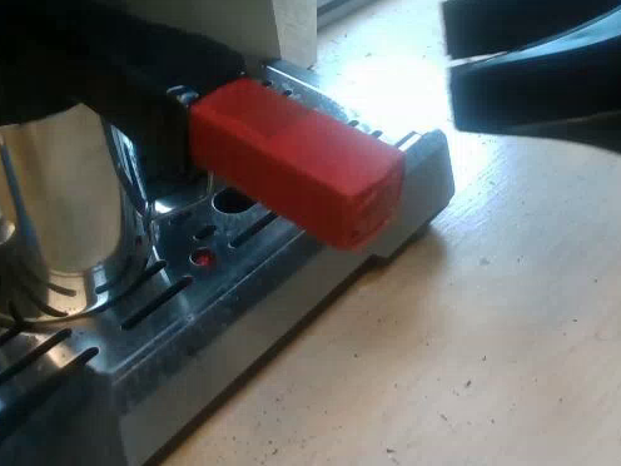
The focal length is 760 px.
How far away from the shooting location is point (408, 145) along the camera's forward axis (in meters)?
0.397

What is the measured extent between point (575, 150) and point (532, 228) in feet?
0.291

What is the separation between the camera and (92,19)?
0.623ft

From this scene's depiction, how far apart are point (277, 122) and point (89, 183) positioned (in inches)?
5.35

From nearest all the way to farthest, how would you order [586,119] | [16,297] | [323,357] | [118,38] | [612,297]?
[118,38]
[586,119]
[16,297]
[323,357]
[612,297]

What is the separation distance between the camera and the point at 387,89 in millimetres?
548

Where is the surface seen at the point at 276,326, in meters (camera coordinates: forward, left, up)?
(0.341, 0.015, -0.042)

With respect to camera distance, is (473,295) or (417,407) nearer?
(417,407)

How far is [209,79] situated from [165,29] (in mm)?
23

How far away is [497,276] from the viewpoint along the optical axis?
407 mm

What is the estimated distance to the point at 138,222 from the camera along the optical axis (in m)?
0.320

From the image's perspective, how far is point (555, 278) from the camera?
0.405m

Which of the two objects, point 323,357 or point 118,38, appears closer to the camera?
point 118,38

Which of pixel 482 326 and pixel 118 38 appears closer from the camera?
pixel 118 38

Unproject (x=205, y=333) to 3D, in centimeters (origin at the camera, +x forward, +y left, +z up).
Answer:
(30.9, 4.2, -4.1)

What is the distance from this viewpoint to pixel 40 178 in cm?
26.9

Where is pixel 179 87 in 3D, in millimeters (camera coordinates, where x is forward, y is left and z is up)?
(171, 29, 32)

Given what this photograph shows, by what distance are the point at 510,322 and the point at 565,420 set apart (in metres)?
0.060

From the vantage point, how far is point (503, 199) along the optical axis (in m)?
0.455

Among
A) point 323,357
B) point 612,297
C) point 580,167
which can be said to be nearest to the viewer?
point 323,357

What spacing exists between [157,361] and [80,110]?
9.9 centimetres

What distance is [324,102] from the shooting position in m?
0.430

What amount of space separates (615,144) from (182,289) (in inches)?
7.08
